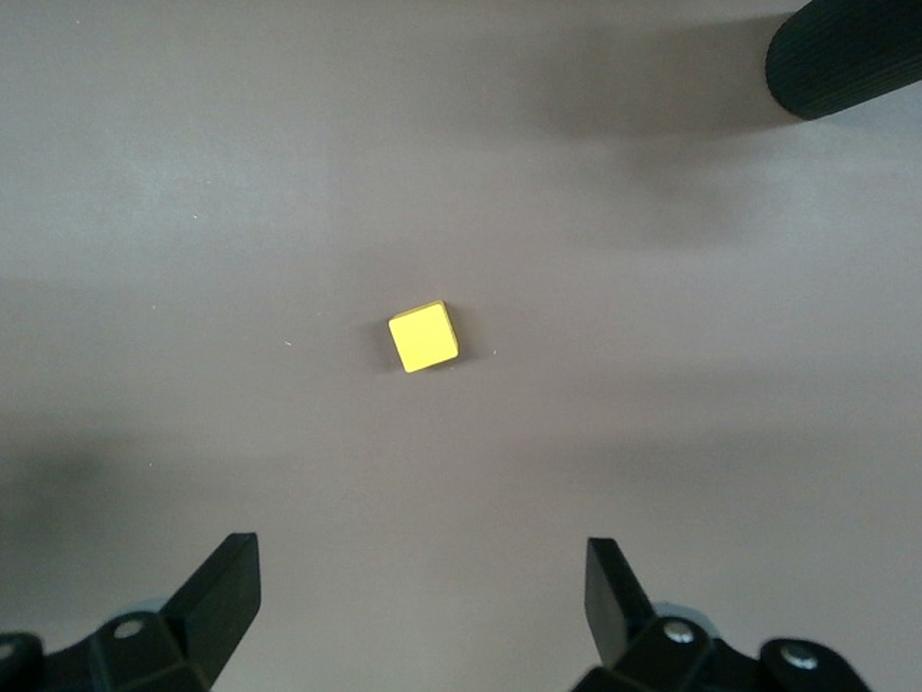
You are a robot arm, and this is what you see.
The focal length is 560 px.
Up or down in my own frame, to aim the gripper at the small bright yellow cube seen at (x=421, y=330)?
You'd move up.
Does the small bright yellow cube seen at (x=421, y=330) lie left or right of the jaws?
The answer is left.
